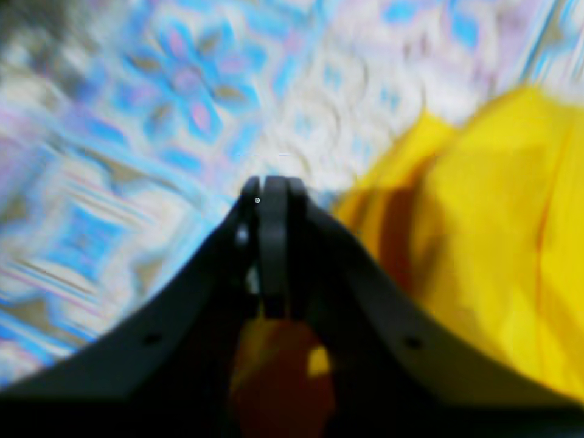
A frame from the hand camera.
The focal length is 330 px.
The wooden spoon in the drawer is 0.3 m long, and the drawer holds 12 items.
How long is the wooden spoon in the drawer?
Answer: The wooden spoon is 0.3 m long.
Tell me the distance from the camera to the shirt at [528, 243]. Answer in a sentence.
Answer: From where the picture was taken, the shirt at [528, 243] is about 14.1 cm away.
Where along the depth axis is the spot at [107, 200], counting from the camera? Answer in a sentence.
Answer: The camera sees the spot at [107, 200] at a depth of 14.6 cm.
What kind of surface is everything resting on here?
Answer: It looks like a flat surface covered in a colourful, decorated pattern.
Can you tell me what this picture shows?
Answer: A blurry close-up shows a dark gripper in front of a crumpled yellow cloth, with a patterned surface behind it.
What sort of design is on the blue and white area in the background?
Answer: Flowers and ornate tile-like shapes
